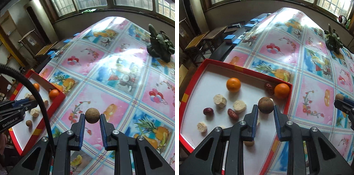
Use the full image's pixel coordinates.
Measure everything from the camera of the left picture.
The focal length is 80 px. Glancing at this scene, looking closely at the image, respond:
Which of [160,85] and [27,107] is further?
[160,85]

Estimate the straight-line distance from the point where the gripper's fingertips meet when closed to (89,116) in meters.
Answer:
0.015

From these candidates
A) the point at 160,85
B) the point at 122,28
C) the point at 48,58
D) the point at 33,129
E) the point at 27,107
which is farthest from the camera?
the point at 48,58

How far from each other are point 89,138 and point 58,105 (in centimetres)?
12.2

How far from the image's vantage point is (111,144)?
0.058m

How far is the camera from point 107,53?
290mm

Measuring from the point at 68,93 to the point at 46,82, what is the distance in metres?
0.092

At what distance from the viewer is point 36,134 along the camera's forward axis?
17.0 cm

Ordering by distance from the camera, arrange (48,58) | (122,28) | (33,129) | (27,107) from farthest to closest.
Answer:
(48,58) > (122,28) > (33,129) > (27,107)

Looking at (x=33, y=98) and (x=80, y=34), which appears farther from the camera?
(x=80, y=34)

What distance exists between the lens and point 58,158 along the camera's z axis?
39mm

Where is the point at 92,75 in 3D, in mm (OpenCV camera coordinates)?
(15, -38, 251)

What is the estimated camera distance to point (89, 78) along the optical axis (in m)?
0.246

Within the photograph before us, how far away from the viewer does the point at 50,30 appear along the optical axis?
4.493ft

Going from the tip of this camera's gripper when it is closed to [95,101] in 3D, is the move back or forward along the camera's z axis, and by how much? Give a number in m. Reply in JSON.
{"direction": "forward", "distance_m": 0.076}

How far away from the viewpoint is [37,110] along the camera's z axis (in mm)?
215

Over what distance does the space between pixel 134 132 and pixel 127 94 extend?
0.301 ft

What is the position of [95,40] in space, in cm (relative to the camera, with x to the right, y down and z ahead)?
(3.0, -19.9, 30.6)

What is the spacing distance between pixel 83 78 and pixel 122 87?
122 mm

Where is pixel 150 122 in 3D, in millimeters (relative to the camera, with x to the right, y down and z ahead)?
(142, 76, 134)

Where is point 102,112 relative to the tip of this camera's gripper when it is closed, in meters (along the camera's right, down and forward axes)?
(0.027, 0.008, 0.056)

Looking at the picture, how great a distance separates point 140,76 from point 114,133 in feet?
0.656

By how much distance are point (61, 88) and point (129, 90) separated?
0.653 ft

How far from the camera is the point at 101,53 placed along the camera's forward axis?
29.1 cm

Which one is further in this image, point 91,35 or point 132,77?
point 91,35

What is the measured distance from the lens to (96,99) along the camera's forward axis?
0.666 ft

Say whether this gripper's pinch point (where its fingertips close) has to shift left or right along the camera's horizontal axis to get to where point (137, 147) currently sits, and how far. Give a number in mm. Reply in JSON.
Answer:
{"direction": "right", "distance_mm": 37}
